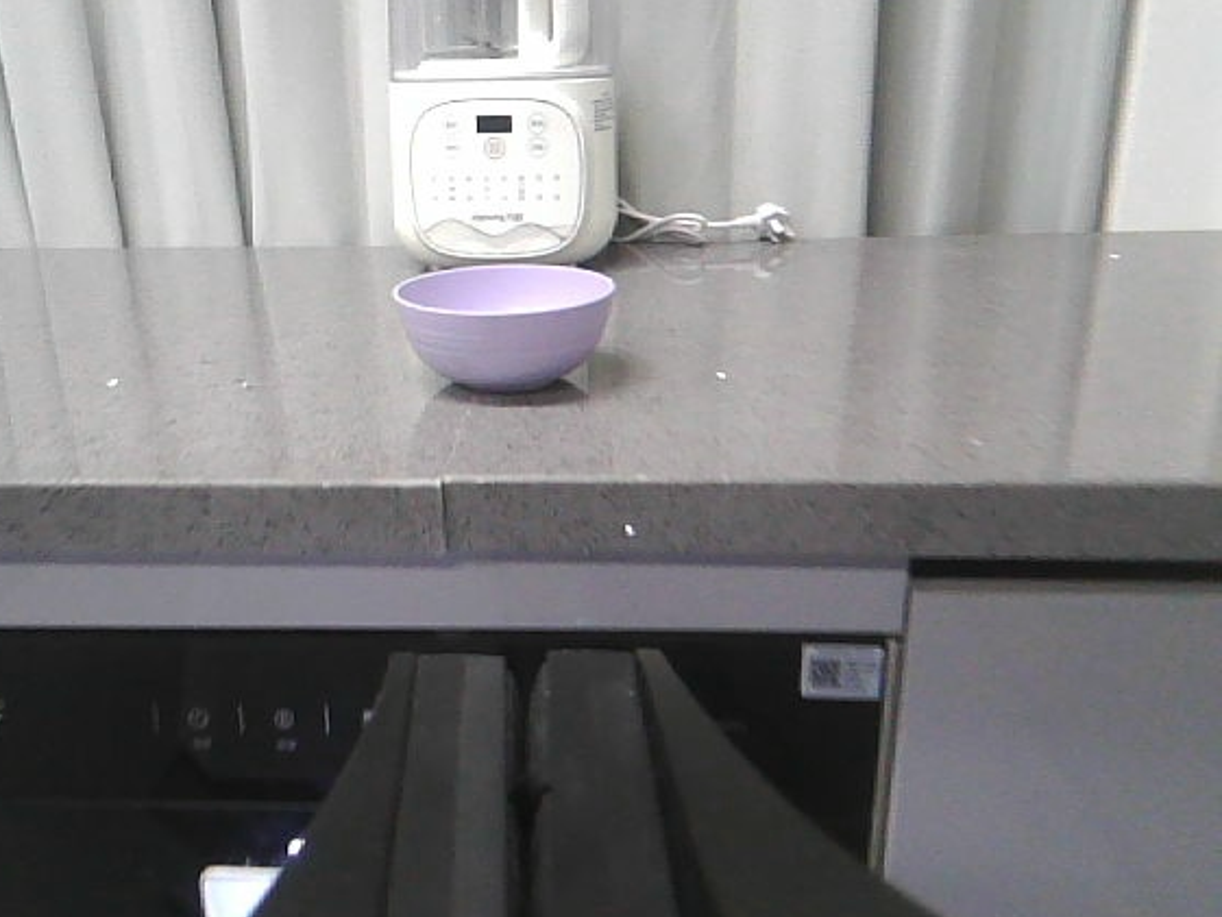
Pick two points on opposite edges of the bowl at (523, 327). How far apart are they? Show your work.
Actual size ≈ 11.6 cm
Edges: (406, 327), (604, 327)
Apparent size = 604 - 406 = 198 px
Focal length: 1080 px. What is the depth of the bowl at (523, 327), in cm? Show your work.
Distance = focal length * actual size / apparent size = 1080 * 11.6 / 198 = 63.3 cm
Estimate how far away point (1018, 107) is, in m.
1.09
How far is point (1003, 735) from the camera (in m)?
0.56
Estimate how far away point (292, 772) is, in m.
0.61
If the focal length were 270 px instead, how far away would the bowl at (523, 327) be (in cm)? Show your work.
Distance = focal length * actual size / apparent size = 270 * 11.6 / 198 = 15.8 cm
